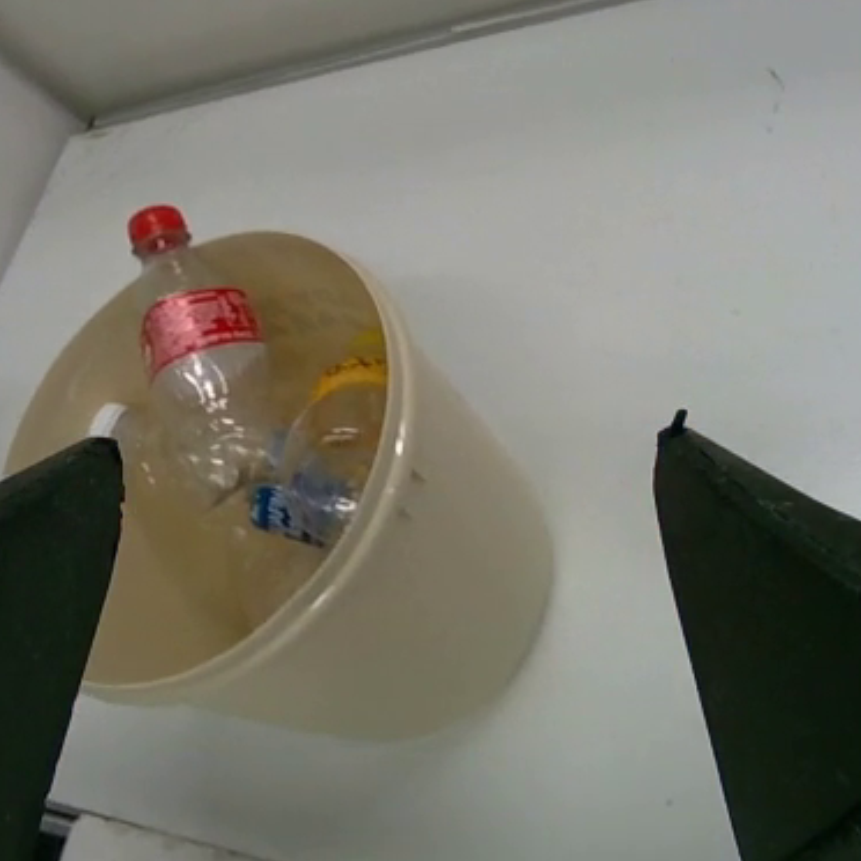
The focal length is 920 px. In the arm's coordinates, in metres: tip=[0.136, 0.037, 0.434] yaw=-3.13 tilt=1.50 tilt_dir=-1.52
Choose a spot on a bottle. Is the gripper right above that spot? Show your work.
Bottle: pixel (207, 359)
Going straight down, the gripper lands at: (787, 802)
Gap right in the image ≈ -0.192 m
Gap up in the image ≈ 0.176 m
Image right, in the arm's axes = (cos(yaw), sin(yaw)) = (cos(-3.13), sin(-3.13)) = (-1.000, -0.012)
Image up, in the arm's axes = (-sin(yaw), cos(yaw)) = (0.012, -1.000)
Move = gap right * image right + gap up * image up = -0.192 * (-1.000, -0.012) + 0.176 * (0.012, -1.000) = (0.194, -0.174) m
Goal = tip + move = (0.136, 0.037) + (0.194, -0.174) = (0.330, -0.137) m
Length of the move = sqrt(0.194^2 + (-0.174)^2) = 0.261 m
Lined up (within 0.02 m)? 0.261 >= 0.02, so no
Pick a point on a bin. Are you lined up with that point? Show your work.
Bin: pixel (417, 621)
Going straight down, the gripper lands at: (787, 802)
Gap right in the image ≈ -0.129 m
Gap up in the image ≈ 0.069 m
Image right, in the arm's axes = (cos(yaw), sin(yaw)) = (cos(-3.13), sin(-3.13)) = (-1.000, -0.012)
Image up, in the arm's axes = (-sin(yaw), cos(yaw)) = (0.012, -1.000)
Move = gap right * image right + gap up * image up = -0.129 * (-1.000, -0.012) + 0.069 * (0.012, -1.000) = (0.130, -0.067) m
Goal = tip + move = (0.136, 0.037) + (0.130, -0.067) = (0.266, -0.030) m
Length of the move = sqrt(0.130^2 + (-0.067)^2) = 0.146 m
Lined up (within 0.02 m)? 0.146 >= 0.02, so no
